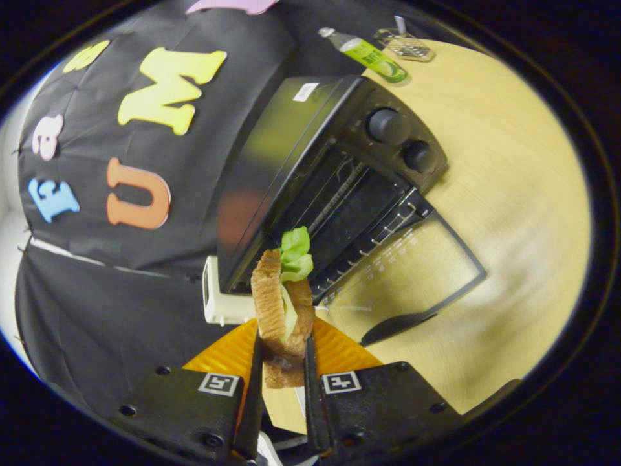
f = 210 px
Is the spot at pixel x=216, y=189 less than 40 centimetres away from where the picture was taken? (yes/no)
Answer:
no
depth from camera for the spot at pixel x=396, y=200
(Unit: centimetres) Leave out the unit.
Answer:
24.0
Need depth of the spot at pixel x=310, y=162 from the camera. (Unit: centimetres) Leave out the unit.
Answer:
17.1
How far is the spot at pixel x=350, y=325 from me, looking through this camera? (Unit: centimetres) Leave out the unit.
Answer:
31.9
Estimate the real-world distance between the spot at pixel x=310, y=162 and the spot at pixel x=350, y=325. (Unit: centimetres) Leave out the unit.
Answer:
29.9
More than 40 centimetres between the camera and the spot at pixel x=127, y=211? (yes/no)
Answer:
yes
